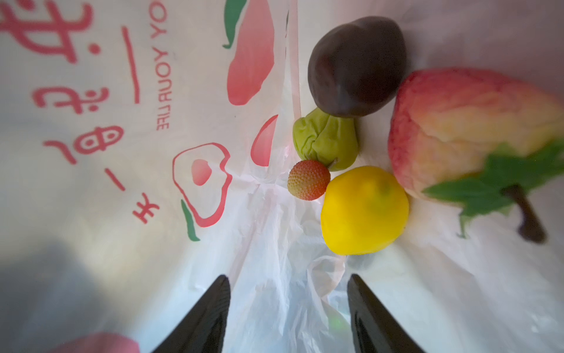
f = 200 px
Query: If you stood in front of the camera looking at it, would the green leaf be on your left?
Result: Yes
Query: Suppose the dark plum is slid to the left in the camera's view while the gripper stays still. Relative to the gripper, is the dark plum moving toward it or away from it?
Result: Toward it
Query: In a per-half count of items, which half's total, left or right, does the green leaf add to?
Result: Right
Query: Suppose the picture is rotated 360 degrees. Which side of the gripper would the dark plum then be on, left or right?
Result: Right
